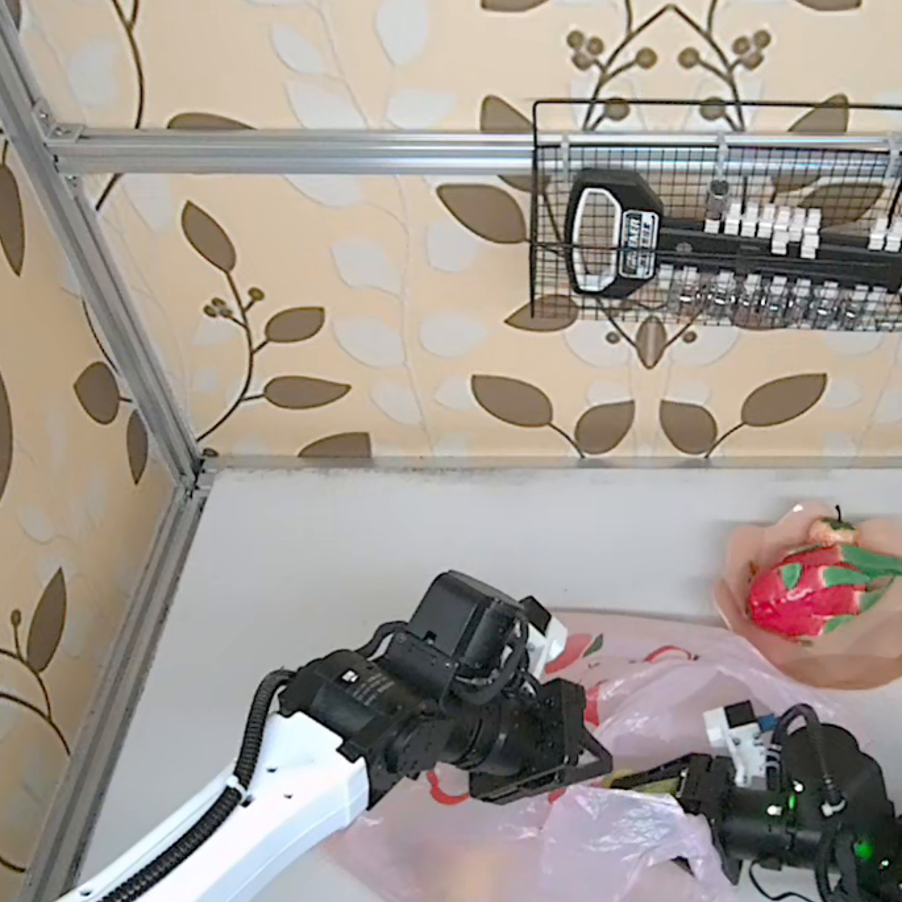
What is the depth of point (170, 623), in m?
1.096
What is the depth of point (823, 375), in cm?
116.2
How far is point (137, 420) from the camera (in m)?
1.170
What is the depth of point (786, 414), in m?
1.207
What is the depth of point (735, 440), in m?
1.236
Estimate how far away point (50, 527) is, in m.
0.989
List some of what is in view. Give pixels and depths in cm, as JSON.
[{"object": "black socket set holder", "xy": [623, 238], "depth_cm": 85.6}]
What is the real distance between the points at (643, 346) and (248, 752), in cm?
75.7
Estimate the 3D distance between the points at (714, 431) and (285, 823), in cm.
85.7
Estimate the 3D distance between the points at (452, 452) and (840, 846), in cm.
75.3
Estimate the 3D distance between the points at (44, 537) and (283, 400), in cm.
33.1
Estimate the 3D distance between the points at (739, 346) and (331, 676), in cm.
72.4
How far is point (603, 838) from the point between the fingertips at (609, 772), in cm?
6.5
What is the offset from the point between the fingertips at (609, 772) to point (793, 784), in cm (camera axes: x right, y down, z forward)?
13.1, -0.5, -6.4
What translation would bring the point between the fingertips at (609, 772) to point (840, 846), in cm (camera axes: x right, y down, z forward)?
16.5, 4.0, -6.2
